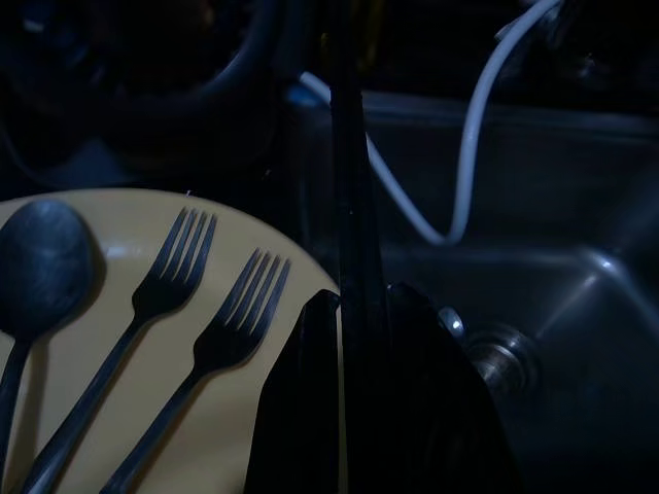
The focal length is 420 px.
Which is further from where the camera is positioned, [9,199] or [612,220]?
[612,220]

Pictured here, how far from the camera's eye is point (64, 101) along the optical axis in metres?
0.195

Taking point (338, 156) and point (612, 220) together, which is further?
point (612, 220)

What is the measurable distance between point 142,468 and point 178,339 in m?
0.048

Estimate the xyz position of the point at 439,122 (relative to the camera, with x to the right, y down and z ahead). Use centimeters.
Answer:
(10.7, -12.2, 42.0)

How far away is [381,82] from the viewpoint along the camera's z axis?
42.0 cm

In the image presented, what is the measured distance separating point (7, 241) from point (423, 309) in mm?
176

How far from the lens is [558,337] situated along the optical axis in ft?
1.628

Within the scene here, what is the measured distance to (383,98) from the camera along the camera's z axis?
410mm

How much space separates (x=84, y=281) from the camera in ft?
0.573

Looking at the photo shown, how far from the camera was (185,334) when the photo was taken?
172mm

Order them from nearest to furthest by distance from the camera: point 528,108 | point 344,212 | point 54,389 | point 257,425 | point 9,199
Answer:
point 257,425
point 344,212
point 54,389
point 9,199
point 528,108

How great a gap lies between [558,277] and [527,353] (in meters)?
0.131

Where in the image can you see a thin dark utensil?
[350,205]

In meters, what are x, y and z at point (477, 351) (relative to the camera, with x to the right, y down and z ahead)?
(0.162, 0.120, 0.469)

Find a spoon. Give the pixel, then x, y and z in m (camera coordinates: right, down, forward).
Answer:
(40, 257), at (-0.121, 0.006, 0.173)

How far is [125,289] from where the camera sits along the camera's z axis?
7.17 inches

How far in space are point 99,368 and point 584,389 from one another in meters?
0.473

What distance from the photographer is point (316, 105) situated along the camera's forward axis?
38.9cm
